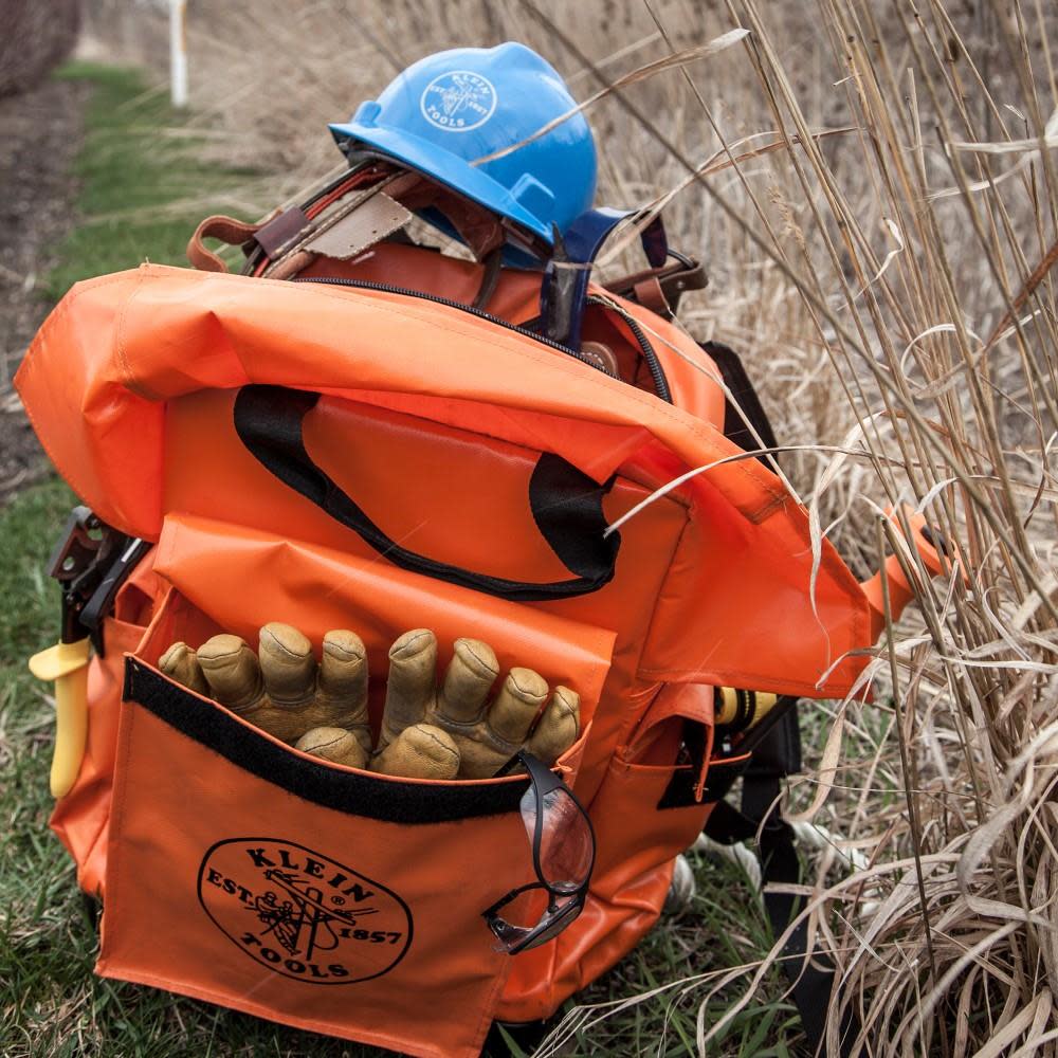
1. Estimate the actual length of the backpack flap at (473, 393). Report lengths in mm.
650 mm
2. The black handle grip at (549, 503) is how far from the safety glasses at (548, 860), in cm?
26.5 cm
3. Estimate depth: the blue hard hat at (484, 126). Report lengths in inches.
57.4 in
